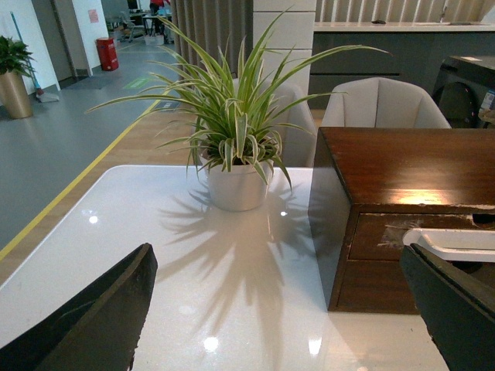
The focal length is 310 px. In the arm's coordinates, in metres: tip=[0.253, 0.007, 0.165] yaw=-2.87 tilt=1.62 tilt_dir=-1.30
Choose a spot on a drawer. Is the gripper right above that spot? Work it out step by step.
Drawer: pixel (379, 236)
Going straight down, the gripper lands: below the image
Error right in the image ≈ 0.161 m
Error up in the image ≈ 0.233 m
Image right, in the arm's axes = (cos(yaw), sin(yaw)) = (cos(-2.87), sin(-2.87)) = (-0.963, -0.268)
Image up, in the arm's axes = (-sin(yaw), cos(yaw)) = (0.268, -0.963)
Move = error right * image right + error up * image up = 0.161 * (-0.963, -0.268) + 0.233 * (0.268, -0.963) = (-0.093, -0.268) m
New position = tip + move = (0.253, 0.007) + (-0.093, -0.268) = (0.160, -0.261) m
Distance to move = sqrt((-0.093)^2 + (-0.268)^2) = 0.284 m
Lined up (within 0.02 m)? 0.284 >= 0.02, so no
